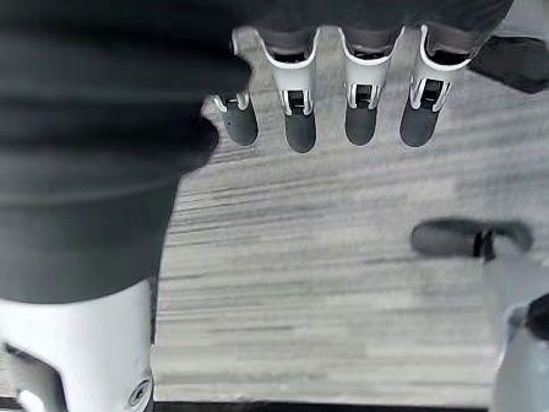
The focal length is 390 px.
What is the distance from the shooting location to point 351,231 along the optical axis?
0.619m

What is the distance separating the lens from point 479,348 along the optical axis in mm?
616

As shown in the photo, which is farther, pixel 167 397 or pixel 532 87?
pixel 167 397

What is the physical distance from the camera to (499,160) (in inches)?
20.77

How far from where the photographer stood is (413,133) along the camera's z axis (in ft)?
0.588

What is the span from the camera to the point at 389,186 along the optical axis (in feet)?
1.906

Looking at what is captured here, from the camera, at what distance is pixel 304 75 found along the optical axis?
15.3cm

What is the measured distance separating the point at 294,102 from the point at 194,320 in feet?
2.249

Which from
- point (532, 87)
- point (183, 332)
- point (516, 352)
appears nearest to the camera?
point (516, 352)

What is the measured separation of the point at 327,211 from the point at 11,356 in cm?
56.2

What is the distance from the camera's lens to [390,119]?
55.3 cm

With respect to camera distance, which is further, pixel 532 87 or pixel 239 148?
pixel 239 148

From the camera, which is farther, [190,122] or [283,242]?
[283,242]

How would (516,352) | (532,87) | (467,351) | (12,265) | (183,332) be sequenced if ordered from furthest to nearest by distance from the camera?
1. (183,332)
2. (467,351)
3. (532,87)
4. (516,352)
5. (12,265)

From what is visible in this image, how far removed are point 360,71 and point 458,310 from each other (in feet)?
1.869

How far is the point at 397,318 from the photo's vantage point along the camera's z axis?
0.642 m

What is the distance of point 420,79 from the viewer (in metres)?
0.149

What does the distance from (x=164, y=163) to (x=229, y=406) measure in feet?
2.874

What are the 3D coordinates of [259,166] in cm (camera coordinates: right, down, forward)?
(-2.5, -6.4, 63.1)

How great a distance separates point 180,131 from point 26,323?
45 mm

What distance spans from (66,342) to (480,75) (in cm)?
56.4

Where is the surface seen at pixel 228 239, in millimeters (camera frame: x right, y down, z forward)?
(-82, 61, 692)

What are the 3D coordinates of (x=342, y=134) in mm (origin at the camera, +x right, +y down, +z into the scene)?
(101, -106, 577)
